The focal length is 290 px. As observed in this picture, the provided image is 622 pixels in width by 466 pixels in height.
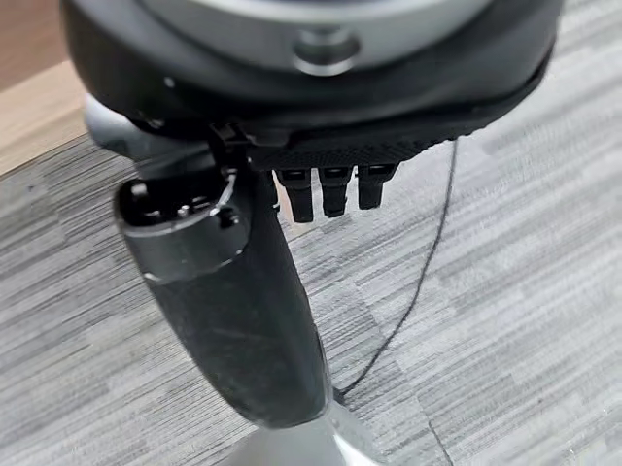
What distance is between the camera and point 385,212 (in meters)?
0.578

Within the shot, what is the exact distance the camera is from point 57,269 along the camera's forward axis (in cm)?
56.8

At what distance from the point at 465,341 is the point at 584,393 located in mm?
243

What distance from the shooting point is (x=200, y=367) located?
80 mm

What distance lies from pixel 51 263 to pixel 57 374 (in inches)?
8.24

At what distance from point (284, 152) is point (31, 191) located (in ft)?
2.498

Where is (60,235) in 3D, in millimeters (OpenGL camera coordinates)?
(-486, 13, -576)

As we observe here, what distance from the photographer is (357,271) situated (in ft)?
1.852

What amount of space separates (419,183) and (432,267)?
6.67 inches

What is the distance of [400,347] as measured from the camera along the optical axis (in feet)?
1.802

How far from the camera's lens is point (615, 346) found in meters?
0.550

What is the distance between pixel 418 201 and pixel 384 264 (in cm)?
14.4

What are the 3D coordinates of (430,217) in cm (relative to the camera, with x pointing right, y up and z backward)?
(23.8, 4.8, -57.8)

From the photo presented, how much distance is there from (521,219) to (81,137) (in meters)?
0.896

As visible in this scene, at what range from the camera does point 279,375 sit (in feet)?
0.274

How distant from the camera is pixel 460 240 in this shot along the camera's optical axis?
0.574 meters

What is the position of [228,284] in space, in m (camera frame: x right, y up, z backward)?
(-0.018, -0.010, -0.066)

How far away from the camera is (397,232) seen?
574 millimetres
